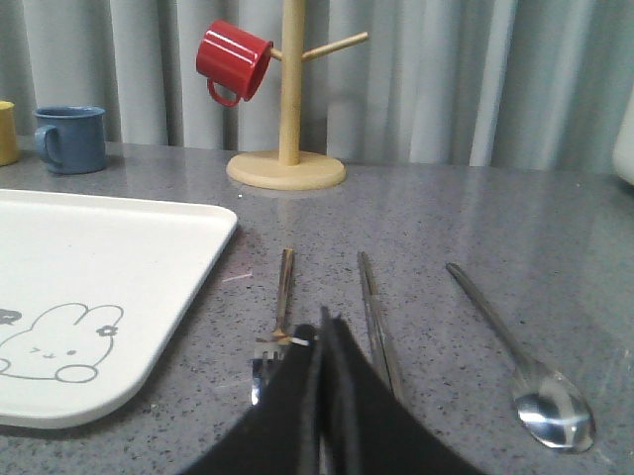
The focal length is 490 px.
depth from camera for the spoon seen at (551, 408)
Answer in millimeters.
242 mm.
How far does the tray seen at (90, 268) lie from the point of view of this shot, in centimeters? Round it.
It's about 35 cm away.
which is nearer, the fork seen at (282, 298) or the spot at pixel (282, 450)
It looks like the spot at pixel (282, 450) is nearer.
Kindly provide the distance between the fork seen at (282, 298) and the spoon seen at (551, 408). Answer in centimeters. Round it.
It's about 17 cm.
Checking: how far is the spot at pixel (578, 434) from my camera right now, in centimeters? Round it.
Its depth is about 23 cm.
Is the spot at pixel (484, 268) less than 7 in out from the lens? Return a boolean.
False
